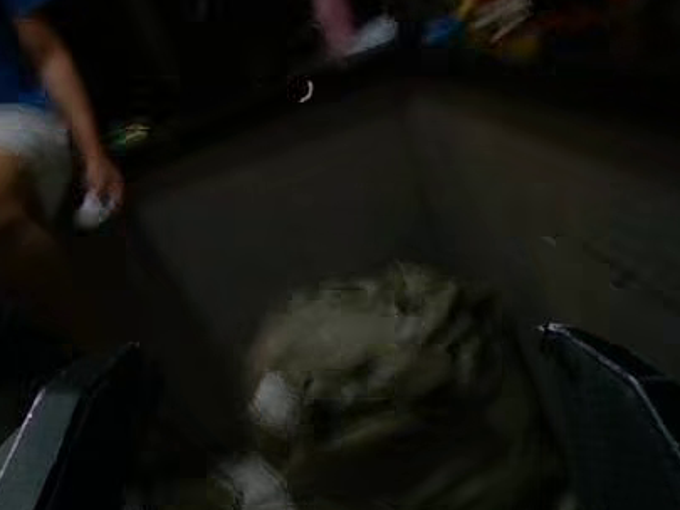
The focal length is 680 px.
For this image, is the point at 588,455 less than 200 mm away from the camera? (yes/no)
Yes.
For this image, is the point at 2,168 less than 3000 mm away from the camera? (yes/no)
Yes.
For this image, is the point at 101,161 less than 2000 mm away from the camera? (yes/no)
Yes.
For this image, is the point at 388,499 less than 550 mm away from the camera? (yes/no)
No.
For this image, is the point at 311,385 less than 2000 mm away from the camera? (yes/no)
Yes.
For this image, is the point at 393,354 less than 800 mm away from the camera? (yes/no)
No.
